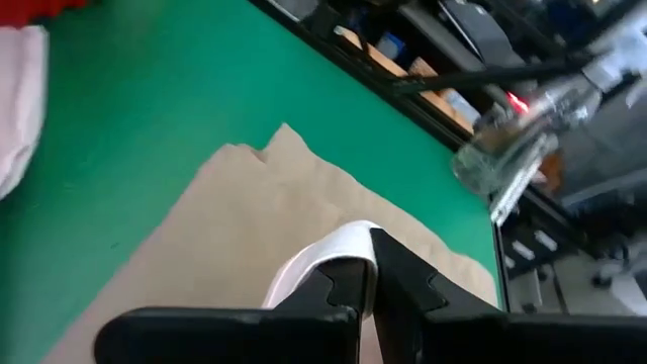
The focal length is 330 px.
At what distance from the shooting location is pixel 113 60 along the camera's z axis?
0.941ft

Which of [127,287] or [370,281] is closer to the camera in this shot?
[370,281]

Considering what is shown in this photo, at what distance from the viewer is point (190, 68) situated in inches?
13.09

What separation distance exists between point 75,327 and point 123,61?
252mm

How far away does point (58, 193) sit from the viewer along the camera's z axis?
204mm

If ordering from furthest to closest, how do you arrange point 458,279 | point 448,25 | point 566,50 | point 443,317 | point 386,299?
point 448,25, point 566,50, point 458,279, point 386,299, point 443,317

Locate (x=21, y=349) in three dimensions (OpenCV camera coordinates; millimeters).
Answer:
(-147, 79, 157)

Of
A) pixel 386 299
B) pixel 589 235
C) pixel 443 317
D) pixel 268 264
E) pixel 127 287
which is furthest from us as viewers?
pixel 589 235

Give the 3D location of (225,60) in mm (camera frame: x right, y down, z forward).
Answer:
(-114, -143, 371)

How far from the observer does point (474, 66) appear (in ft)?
2.359

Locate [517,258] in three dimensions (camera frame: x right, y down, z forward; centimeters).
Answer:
(37.2, 14.2, 63.4)

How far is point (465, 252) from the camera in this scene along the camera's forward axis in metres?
0.397

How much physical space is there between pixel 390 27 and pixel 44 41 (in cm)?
67.6

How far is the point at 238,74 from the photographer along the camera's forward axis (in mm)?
367

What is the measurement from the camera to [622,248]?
57.2 cm

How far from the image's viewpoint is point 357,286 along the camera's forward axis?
0.216ft

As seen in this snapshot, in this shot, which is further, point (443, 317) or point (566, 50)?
point (566, 50)

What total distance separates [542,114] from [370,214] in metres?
0.342

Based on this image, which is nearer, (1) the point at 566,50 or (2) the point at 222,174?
(2) the point at 222,174

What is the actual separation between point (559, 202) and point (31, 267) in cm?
74.6

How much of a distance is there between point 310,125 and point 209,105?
116 millimetres

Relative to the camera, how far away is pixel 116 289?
138mm

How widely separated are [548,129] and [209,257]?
47.5cm
